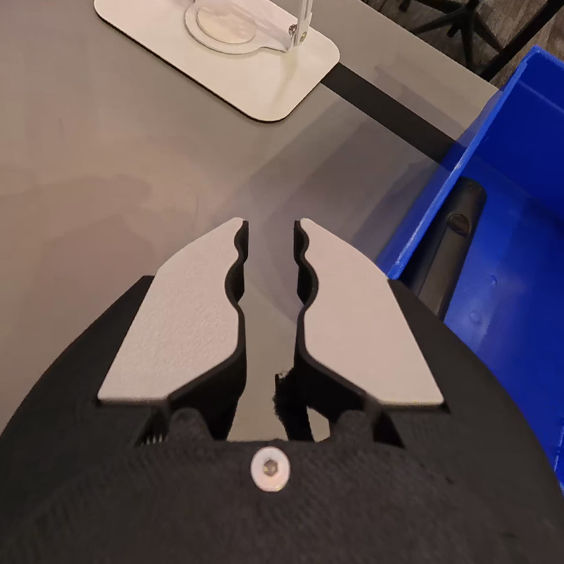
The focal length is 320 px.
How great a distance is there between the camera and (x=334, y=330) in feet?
0.264

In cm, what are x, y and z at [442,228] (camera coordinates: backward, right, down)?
(-27.2, 13.6, -4.7)

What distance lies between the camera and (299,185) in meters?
0.279

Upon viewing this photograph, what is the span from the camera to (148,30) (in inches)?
11.25

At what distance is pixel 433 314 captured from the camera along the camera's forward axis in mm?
86

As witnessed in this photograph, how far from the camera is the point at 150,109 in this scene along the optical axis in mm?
265

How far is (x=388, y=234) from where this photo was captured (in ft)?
0.940

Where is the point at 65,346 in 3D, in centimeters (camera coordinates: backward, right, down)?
(-19.9, -13.2, 3.8)

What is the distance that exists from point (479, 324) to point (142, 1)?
0.446 m

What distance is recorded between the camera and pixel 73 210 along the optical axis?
0.223 metres

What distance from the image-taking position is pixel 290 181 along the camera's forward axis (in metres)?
0.278

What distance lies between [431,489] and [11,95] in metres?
0.352

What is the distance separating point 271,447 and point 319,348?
0.025m

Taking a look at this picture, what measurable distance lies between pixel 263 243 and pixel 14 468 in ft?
0.691

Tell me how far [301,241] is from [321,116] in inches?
9.97

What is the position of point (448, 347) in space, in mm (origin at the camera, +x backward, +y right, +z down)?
(-78, 39, 14)

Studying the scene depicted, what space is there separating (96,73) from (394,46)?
35.0 cm

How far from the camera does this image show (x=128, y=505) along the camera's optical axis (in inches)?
1.92
